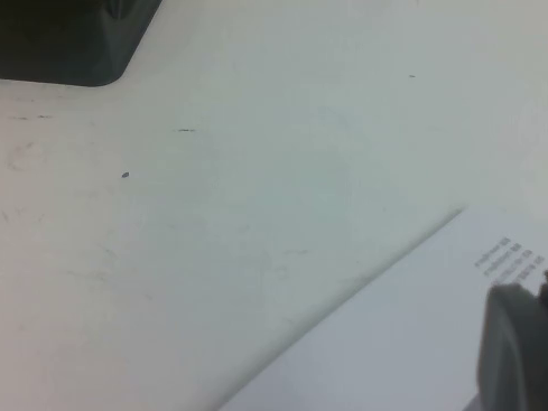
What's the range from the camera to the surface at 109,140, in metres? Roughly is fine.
The camera is 0.36 metres from the surface at 109,140.
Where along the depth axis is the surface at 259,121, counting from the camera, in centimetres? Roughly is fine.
About 37 centimetres from the camera.
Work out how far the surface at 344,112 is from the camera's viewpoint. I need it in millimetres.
It's roughly 383 millimetres from the lens.
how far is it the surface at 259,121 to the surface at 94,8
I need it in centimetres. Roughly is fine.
Around 11 centimetres.
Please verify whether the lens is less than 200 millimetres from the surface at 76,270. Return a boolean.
false
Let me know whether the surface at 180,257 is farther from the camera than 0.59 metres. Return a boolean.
false
